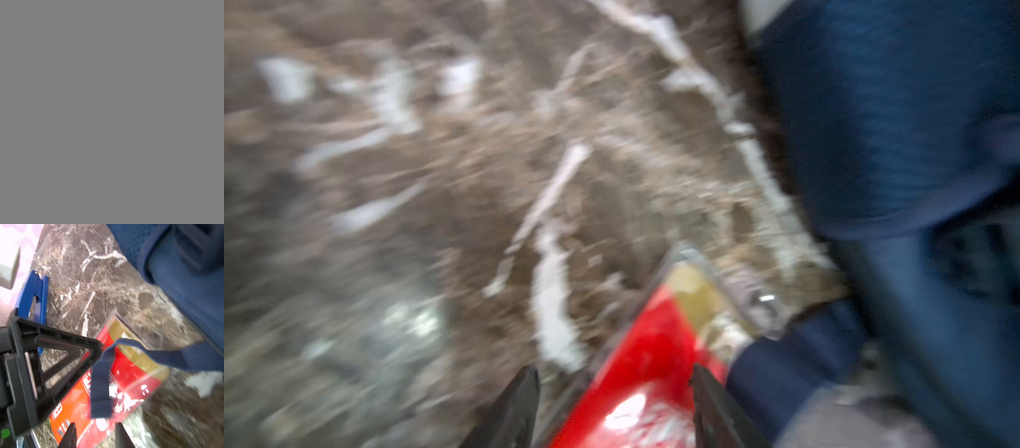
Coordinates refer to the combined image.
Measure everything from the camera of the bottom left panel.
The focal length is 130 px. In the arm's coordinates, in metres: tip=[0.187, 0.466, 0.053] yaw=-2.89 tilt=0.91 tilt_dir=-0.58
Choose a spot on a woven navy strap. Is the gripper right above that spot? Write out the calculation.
Woven navy strap: at (101, 381)
Where the gripper would land: (125, 406)
Error right in the image: about -0.025 m
Error up in the image: about 0.021 m
Image right, in the arm's axes = (cos(yaw), sin(yaw)) = (cos(-2.89), sin(-2.89)) = (-0.969, -0.249)
Image up, in the arm's axes = (-sin(yaw), cos(yaw)) = (0.249, -0.969)
Move = error right * image right + error up * image up = -0.025 * (-0.969, -0.249) + 0.021 * (0.249, -0.969) = (0.029, -0.014) m
Target = tip + move = (0.187, 0.466) + (0.029, -0.014) = (0.216, 0.452) m
Distance to move = sqrt(0.029^2 + (-0.014)^2) = 0.032 m
Lined up (within 0.02 m)? 0.032 >= 0.02, so no
